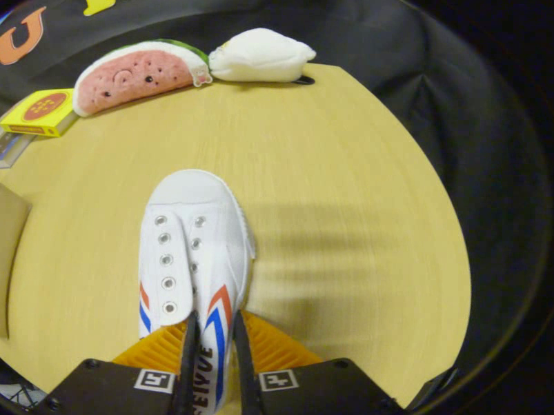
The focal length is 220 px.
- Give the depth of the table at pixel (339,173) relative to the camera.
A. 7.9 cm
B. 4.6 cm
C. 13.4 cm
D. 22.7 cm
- D
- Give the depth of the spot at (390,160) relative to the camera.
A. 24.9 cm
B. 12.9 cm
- A
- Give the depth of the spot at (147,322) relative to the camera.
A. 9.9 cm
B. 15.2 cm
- A
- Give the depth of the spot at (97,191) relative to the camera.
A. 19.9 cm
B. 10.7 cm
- A
